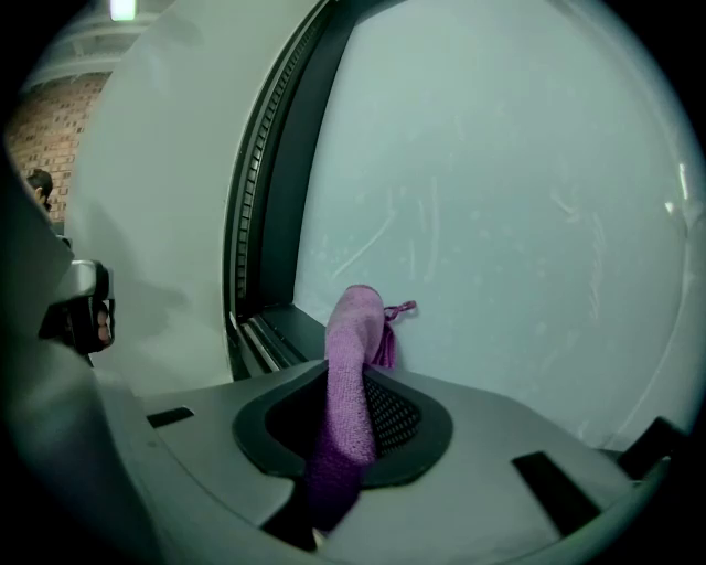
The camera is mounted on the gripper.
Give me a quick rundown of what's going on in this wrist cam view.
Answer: The gripper is holding a piece of fabric with a loop on it up against a large, pale, smooth surface with some streaks and smudges. A dark frame runs along the left side of that surface, with a plain light wall beyond it. At the far left there's a brick wall and part of a person's head in the background.
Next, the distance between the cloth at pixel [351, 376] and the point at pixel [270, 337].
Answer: Around 10.7 centimetres, point to point.
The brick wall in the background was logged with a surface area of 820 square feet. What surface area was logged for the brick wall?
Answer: The brick wall was logged at 820 square feet.
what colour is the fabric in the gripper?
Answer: The fabric is purple.
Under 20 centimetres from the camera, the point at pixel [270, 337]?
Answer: yes
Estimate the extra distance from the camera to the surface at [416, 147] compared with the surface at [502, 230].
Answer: By about 3.2 centimetres.
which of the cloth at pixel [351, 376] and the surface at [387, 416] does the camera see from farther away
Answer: The farther one is the cloth at pixel [351, 376].
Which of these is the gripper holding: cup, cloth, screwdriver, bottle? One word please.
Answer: Cloth
